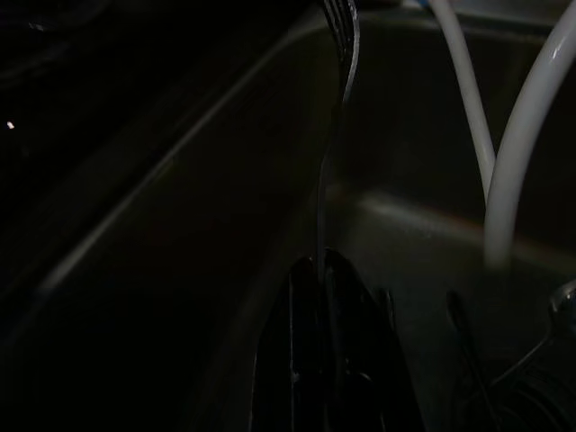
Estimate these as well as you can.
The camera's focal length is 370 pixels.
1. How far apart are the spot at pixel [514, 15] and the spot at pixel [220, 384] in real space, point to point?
320 millimetres
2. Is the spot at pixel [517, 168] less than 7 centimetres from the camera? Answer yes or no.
no
